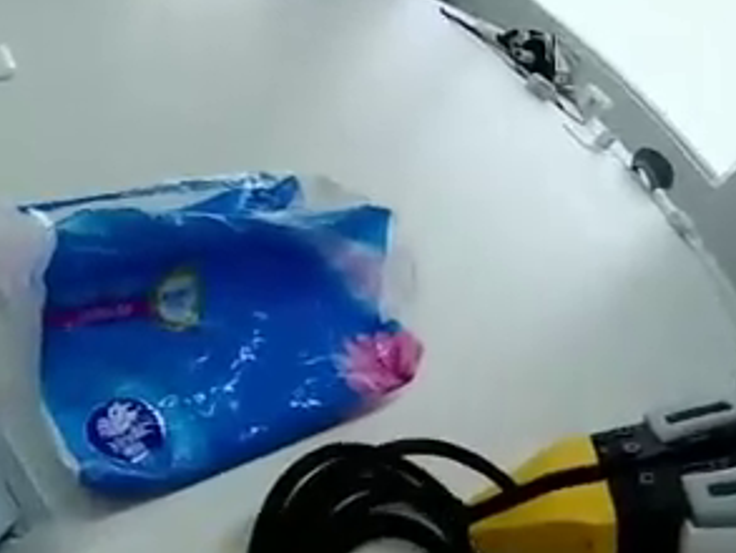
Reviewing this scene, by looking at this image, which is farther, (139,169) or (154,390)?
(139,169)

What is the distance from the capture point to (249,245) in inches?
6.43

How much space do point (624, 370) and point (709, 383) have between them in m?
0.257

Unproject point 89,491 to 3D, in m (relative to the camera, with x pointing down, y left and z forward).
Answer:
(0.051, 0.068, 0.109)

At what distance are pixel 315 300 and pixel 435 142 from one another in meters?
0.256

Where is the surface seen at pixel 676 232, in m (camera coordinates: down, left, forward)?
(-0.132, -0.696, 1.047)

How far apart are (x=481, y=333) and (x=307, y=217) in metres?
0.115

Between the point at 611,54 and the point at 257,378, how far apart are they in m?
2.224

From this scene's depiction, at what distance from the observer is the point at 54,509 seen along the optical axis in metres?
0.101

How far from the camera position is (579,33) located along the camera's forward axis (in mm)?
1925

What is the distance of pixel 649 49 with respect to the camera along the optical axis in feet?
5.770

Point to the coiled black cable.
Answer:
[375, 544]

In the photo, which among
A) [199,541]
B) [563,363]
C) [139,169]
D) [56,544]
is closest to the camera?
[56,544]

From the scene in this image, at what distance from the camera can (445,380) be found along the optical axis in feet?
0.705

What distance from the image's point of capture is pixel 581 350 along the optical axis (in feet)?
1.034

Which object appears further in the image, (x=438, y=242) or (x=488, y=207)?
(x=488, y=207)

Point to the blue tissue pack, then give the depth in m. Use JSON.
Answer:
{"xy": [207, 323], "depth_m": 0.152}

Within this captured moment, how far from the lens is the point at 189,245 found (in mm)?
143

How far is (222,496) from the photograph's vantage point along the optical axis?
0.422 ft
